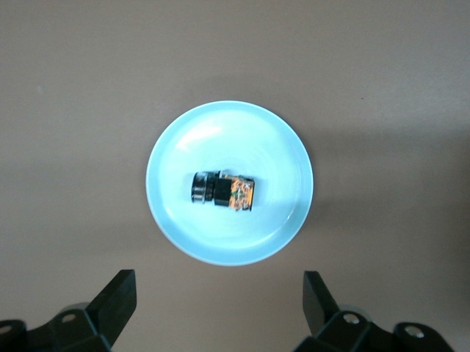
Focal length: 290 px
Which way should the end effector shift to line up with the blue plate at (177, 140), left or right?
The blue plate at (177, 140)? left.
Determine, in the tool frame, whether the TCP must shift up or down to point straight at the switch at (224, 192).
For pointing at the switch at (224, 192), the required vertical shift in the end effector's frame is up.
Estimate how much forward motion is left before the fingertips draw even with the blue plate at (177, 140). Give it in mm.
162 mm from the fingertips.
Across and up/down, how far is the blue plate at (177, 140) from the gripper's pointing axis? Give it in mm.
It's 57 mm to the left and 92 mm up.
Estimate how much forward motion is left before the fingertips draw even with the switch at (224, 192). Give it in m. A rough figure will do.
About 0.14 m, forward only.
